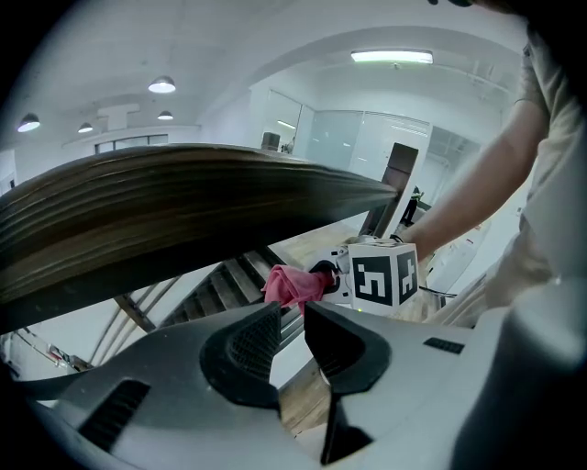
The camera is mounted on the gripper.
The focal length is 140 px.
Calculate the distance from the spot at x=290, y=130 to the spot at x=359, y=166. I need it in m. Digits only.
1.83
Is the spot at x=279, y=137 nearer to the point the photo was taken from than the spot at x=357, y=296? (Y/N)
N
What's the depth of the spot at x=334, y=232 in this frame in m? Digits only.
2.60
